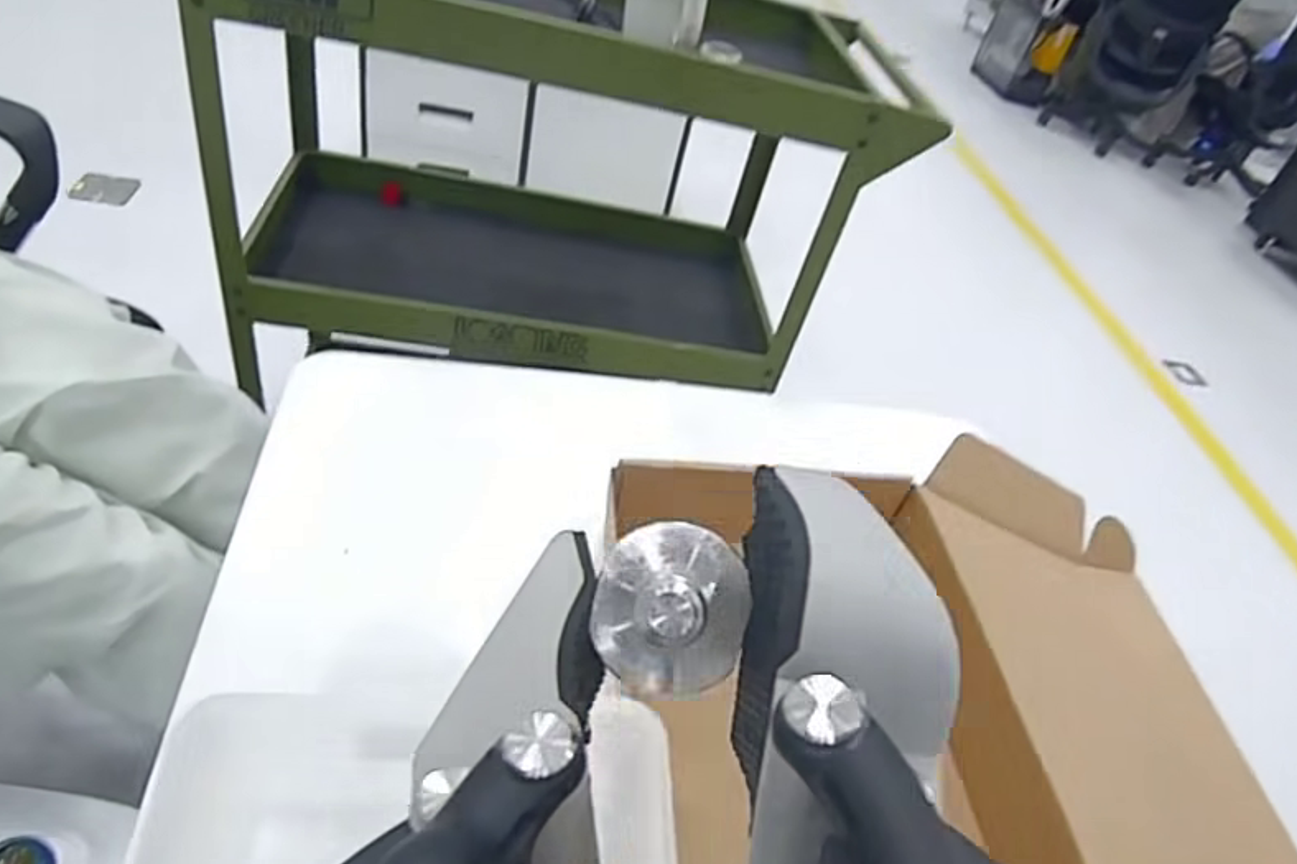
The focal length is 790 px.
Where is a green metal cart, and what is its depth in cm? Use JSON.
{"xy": [356, 246], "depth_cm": 99.7}
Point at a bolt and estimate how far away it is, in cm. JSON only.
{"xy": [825, 711], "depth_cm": 8.9}
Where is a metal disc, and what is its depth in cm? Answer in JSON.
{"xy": [664, 639], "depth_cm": 11.2}
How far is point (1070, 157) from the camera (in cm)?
353.0
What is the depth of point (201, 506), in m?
0.624
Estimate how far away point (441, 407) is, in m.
0.592
